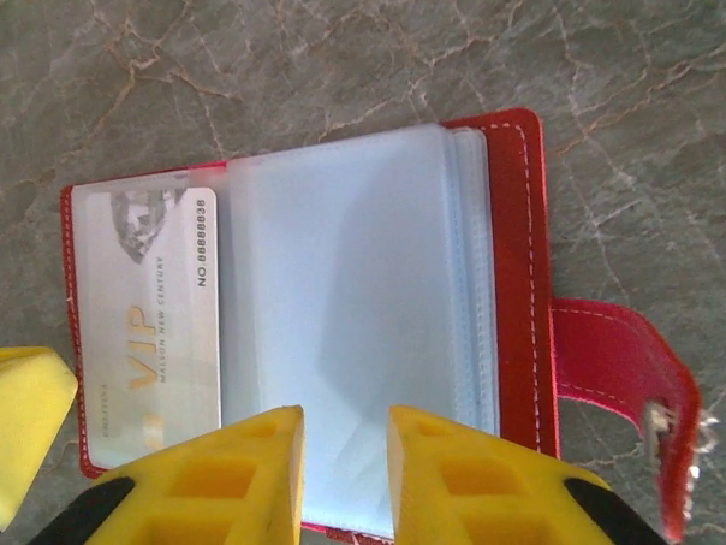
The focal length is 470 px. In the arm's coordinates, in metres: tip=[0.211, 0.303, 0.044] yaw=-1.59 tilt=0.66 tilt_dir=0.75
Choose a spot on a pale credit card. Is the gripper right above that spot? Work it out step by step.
Pale credit card: pixel (147, 279)
Where the gripper would land: (386, 401)
Gap right in the image ≈ -0.079 m
Gap up in the image ≈ 0.026 m
Image right, in the arm's axes = (cos(yaw), sin(yaw)) = (cos(-1.59), sin(-1.59)) = (-0.019, -1.000)
Image up, in the arm's axes = (-sin(yaw), cos(yaw)) = (1.000, -0.019)
Move = gap right × image right + gap up × image up = -0.079 × (-0.019, -1.000) + 0.026 × (1.000, -0.019) = (0.028, 0.079) m
New position = tip + move = (0.211, 0.303) + (0.028, 0.079) = (0.239, 0.382) m
Distance to move = √(0.028² + 0.079²) = 0.084 m
Lined up (within 0.02 m)? 0.084 ≥ 0.02, so no
